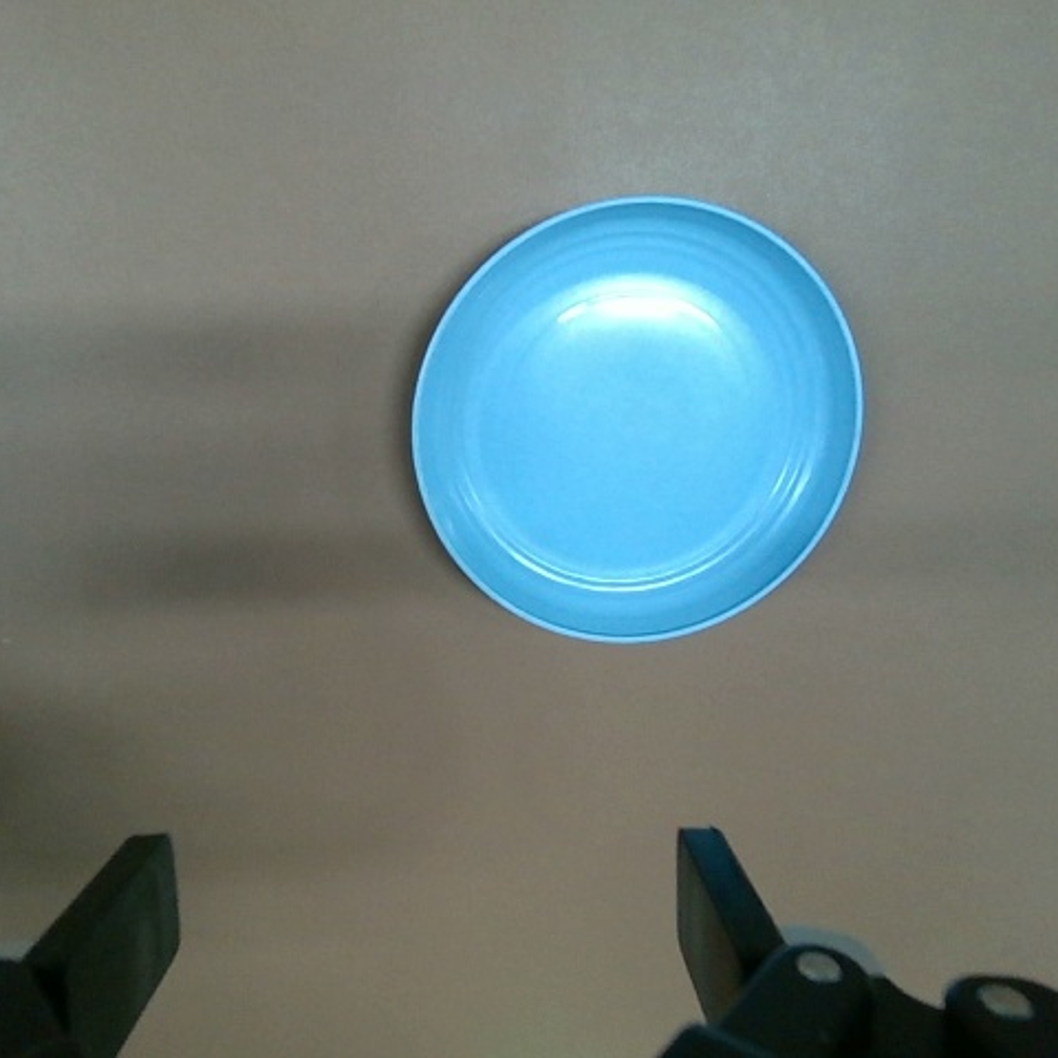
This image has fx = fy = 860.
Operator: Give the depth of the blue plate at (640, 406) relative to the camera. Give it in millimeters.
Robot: I'd say 387 mm.
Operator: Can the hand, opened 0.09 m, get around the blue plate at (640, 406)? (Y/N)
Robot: N
